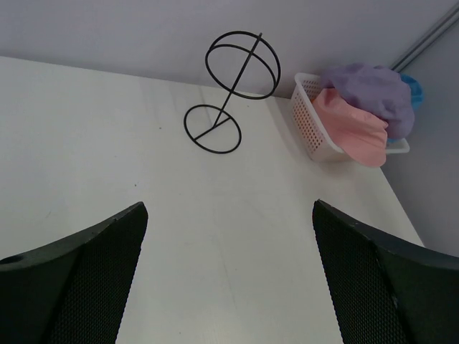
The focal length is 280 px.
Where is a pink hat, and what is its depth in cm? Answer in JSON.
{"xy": [354, 129], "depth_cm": 65.9}
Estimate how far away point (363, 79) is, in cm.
63.5
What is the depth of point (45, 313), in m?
0.069
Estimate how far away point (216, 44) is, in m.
0.636
